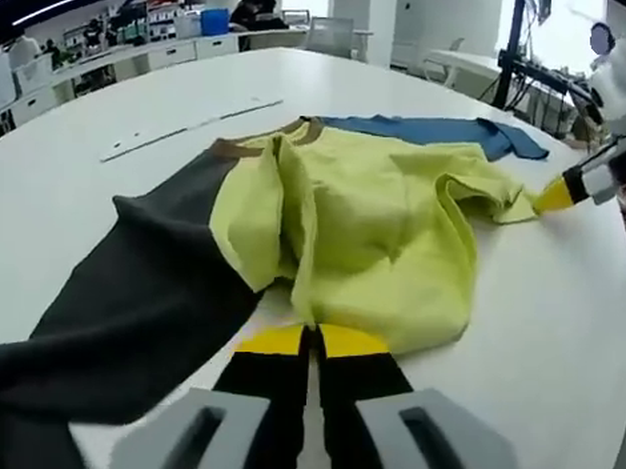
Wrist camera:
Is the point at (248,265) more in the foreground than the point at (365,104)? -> yes
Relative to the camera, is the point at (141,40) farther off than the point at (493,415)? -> yes
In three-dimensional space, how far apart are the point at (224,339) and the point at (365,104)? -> 0.406 m
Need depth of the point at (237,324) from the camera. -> 0.142 m
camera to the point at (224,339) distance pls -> 0.135 m
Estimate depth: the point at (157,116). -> 0.364 m
